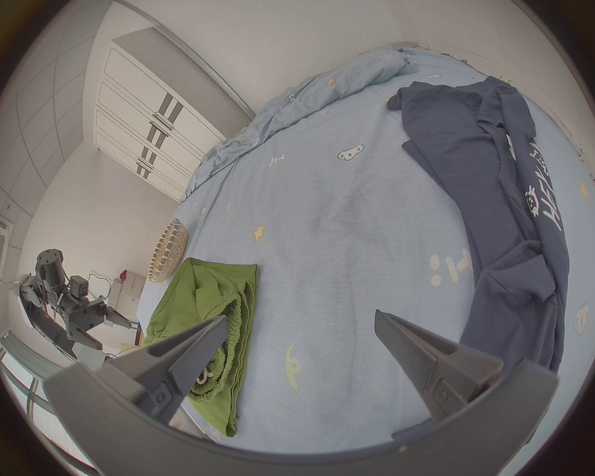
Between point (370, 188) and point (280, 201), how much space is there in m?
0.178

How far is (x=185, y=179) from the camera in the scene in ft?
5.464

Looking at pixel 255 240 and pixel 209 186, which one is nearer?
pixel 255 240

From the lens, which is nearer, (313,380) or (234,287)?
(313,380)

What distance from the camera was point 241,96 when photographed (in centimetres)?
121.8

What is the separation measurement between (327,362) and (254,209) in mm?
331

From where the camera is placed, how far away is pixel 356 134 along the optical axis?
294 mm

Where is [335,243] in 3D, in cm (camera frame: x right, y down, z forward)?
(5.1, 0.7, 21.0)

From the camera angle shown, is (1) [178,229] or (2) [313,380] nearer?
(2) [313,380]

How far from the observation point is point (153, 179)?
167.0 cm

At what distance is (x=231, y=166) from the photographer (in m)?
0.692

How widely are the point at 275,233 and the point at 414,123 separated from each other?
1.074 ft

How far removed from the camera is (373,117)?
0.944 ft

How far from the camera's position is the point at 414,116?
211 millimetres

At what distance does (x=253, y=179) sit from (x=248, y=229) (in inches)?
7.73

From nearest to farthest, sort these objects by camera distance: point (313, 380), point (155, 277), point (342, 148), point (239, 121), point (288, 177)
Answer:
point (313, 380), point (342, 148), point (288, 177), point (155, 277), point (239, 121)

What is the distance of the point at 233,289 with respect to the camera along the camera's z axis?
0.810 feet

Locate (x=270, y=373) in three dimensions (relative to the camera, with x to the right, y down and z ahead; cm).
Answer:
(-3.5, 17.6, 17.1)

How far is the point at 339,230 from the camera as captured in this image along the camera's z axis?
0.215 m

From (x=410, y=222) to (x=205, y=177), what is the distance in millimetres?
1057

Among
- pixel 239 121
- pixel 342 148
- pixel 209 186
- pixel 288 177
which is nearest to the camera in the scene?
pixel 342 148

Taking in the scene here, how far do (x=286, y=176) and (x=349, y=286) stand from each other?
28.2 cm

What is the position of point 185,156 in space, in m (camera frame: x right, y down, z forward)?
(-1.149, -0.851, 1.346)
